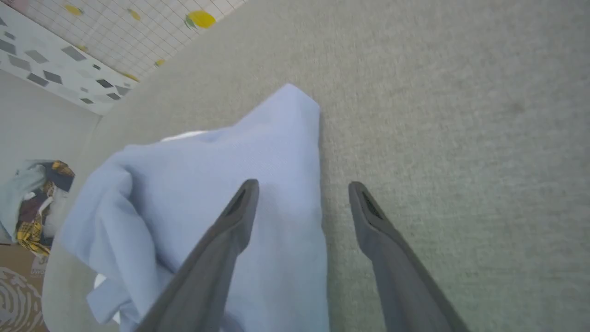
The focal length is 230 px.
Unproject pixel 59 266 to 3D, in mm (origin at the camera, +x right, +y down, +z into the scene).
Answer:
(-367, 158, 335)

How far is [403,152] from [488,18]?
0.09 m

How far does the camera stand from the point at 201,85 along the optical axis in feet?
0.83

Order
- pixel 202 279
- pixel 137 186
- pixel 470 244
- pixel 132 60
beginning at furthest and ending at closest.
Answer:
1. pixel 132 60
2. pixel 137 186
3. pixel 470 244
4. pixel 202 279

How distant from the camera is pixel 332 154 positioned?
138 mm

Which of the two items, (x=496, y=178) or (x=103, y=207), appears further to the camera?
(x=103, y=207)

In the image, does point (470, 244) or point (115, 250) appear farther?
point (115, 250)

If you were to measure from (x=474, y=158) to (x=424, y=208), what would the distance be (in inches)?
1.23

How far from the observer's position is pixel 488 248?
0.09 metres

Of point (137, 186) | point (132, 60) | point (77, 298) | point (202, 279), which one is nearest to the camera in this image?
point (202, 279)

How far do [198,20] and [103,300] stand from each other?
96.9cm

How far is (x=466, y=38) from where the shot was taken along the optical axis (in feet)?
0.39

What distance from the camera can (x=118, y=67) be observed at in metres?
1.07

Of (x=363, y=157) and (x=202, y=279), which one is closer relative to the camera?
(x=202, y=279)

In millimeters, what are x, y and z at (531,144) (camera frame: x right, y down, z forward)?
(98, -9, 92)

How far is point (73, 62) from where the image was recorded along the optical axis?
103.0cm

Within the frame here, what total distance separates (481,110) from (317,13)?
15.0 cm

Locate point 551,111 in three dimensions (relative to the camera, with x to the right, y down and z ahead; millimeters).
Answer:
(108, -23, 91)

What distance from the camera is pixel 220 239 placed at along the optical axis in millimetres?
75

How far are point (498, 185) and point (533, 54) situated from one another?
0.215 feet

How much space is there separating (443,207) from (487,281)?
32 millimetres

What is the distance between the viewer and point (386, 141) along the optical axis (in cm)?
12.3

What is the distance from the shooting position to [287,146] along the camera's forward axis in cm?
12.8
